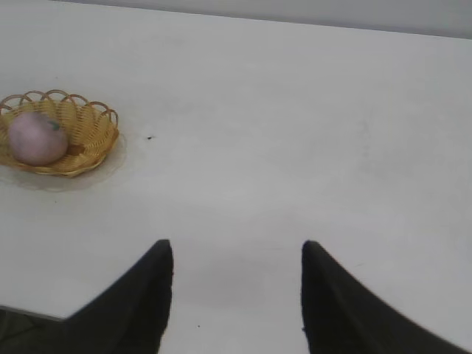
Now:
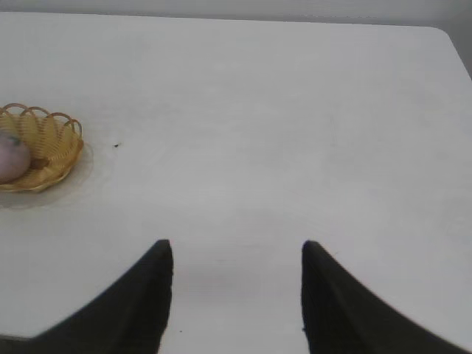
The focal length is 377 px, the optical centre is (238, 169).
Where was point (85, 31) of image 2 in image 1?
[128, 24]
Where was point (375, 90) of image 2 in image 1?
[413, 101]
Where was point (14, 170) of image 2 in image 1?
[51, 154]
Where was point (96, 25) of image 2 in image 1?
[138, 19]
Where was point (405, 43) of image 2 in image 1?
[449, 56]
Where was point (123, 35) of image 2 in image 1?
[164, 30]
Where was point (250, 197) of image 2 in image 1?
[276, 200]
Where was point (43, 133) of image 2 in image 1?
[81, 120]
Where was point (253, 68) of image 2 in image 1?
[289, 70]
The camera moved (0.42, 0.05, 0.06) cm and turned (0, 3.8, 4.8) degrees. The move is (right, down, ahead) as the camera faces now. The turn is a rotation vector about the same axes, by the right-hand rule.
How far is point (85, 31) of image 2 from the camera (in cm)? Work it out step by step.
Match in image 1: (128, 24)
Lens distortion: small
With the camera's turn undone = (128, 24) rotated by (0, -3.8, -4.8) degrees = (88, 32)
Shift in x = 88 - 85 = 3 px, too small to triangulate
Depth ≈ 60.9 cm
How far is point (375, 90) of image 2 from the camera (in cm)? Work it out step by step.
Match in image 1: (413, 101)
Lens distortion: small
With the camera's turn undone = (413, 101) rotated by (0, -3.8, -4.8) degrees = (377, 90)
Shift in x = 377 - 375 = 2 px, too small to triangulate
Depth ≈ 50.6 cm
